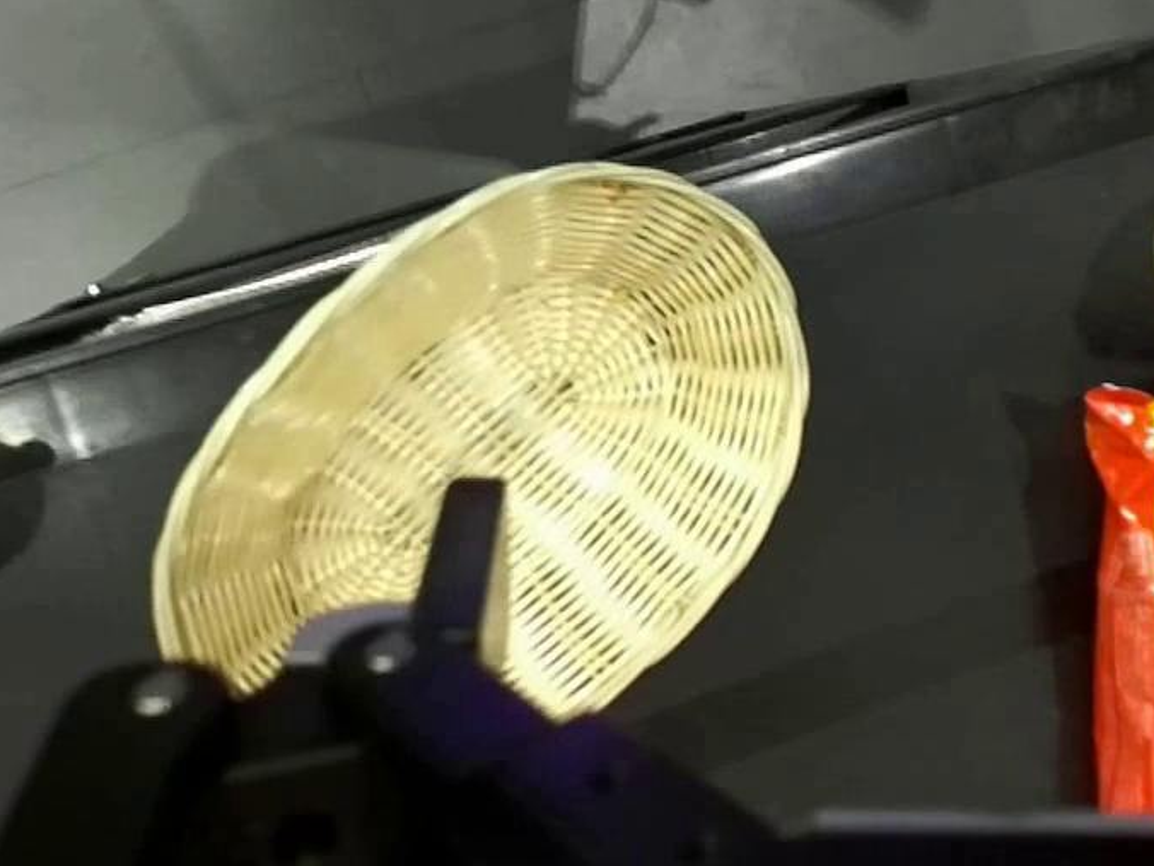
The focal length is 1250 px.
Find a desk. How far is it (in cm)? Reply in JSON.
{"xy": [931, 427], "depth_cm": 49.0}
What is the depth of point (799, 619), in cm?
49.0
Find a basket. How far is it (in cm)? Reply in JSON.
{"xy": [571, 392], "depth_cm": 45.6}
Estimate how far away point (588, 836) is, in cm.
8.4
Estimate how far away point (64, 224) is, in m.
1.22
